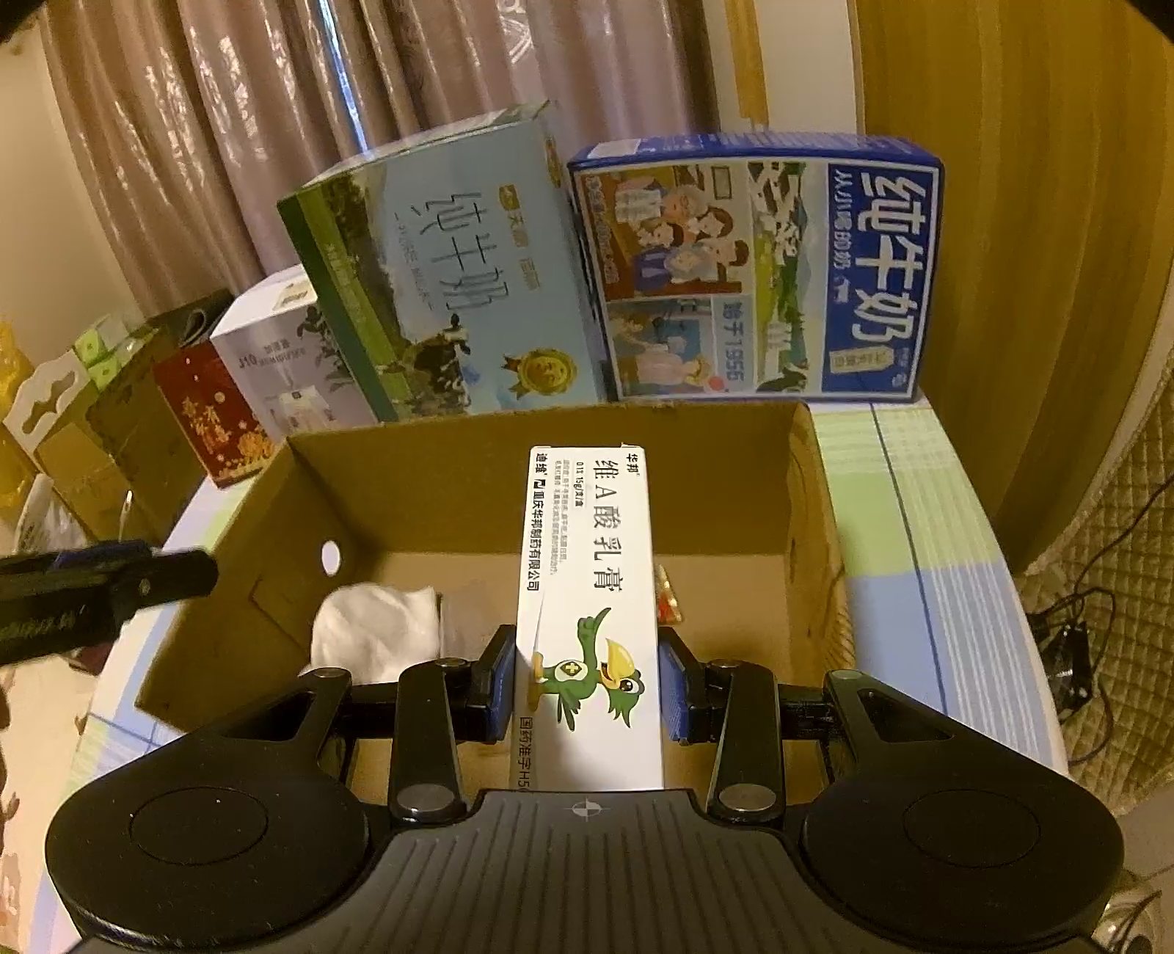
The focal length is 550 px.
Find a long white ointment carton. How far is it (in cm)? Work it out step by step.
Position in the image: (588, 588)
Edges: (517, 619), (657, 617)
Span in the image = √((657 - 517)² + (619 - 617)²) = 140 px
Actual span ≈ 3.5 cm
Depth = focal length · actual span / span in the image = 550 · 3.5 / 140 = 13.8 cm
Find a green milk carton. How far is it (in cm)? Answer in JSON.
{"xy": [441, 279], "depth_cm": 37.2}
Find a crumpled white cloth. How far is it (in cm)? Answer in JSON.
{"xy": [378, 639], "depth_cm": 32.8}
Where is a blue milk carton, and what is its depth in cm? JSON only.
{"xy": [756, 272], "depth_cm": 38.3}
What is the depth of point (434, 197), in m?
0.322
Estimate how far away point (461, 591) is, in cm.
38.9
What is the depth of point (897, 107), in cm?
32.6
